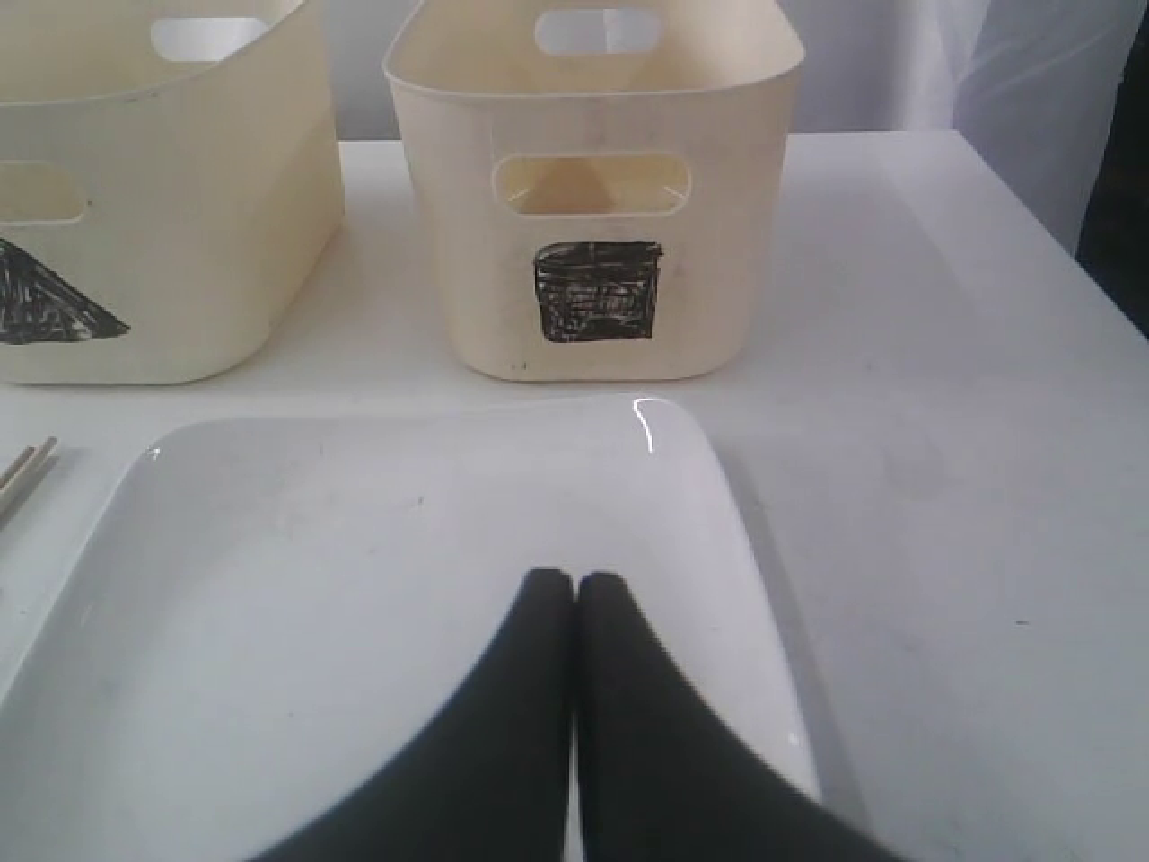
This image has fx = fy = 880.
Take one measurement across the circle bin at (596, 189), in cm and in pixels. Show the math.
Real span ≈ 15.2 cm
Opposite edges: (417, 190), (776, 190)
Apparent span = 776 - 417 = 359 px
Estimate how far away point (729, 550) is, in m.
0.338
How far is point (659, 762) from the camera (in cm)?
7.3
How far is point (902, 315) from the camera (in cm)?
48.9
